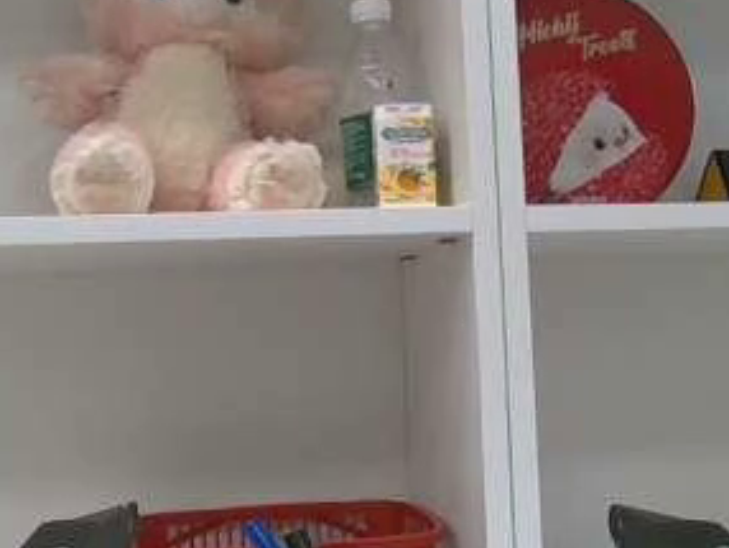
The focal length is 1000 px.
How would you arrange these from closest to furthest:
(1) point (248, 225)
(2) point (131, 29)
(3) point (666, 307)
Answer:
(1) point (248, 225) < (2) point (131, 29) < (3) point (666, 307)

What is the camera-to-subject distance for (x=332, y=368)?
34.23 inches

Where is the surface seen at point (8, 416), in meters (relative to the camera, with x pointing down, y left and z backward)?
(0.119, 0.296, -0.818)

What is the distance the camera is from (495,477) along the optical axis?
65.1cm

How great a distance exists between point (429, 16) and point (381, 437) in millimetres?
357

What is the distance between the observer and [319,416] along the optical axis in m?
0.864

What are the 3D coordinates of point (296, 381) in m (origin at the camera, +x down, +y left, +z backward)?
(0.093, 0.059, -0.863)

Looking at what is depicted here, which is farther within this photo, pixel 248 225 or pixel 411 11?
pixel 411 11

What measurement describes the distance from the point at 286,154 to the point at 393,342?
262 mm

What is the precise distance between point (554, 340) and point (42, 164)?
0.468m

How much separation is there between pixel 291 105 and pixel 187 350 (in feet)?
0.747

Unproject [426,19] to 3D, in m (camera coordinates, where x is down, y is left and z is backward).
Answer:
(-0.193, -0.047, -0.765)

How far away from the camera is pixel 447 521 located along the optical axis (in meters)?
0.748

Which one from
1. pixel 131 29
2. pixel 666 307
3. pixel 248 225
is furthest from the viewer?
pixel 666 307

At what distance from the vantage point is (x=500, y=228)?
0.664m

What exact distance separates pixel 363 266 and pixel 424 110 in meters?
0.211

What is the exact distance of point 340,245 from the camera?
70.2cm

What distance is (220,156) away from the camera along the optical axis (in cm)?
73.6

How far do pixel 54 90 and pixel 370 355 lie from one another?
344 millimetres

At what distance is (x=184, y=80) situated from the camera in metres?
0.752

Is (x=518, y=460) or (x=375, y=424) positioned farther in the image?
(x=375, y=424)

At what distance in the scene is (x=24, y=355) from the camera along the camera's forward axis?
823mm

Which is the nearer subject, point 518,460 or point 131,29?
point 518,460
